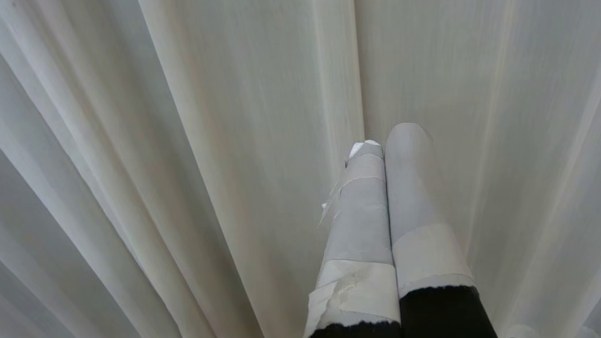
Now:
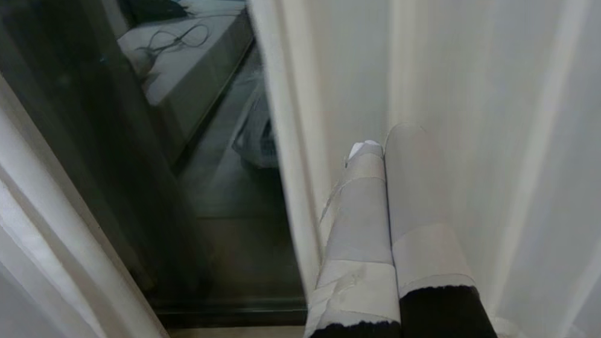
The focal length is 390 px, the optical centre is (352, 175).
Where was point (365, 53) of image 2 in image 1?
[150, 67]
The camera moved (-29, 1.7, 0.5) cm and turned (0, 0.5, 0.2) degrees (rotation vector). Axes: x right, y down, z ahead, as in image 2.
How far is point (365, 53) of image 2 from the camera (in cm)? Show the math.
Same point in image 1: (150, 67)
Lens distortion: small
With the camera's turn undone = (150, 67) rotated by (0, -0.5, -0.2) degrees = (145, 67)
Shift in x = 145 − 365 = -220 px
Pixels from centre = 145 − 352 = -207 px
Depth = (focal length × move right − pixels from centre × move ahead) / shift = (390 × (-29) − (-207) × 0.5) / (-220) = (-11310 − (-103.5)) / (-220) = -11206.5 / (-220) = 50.9 cm
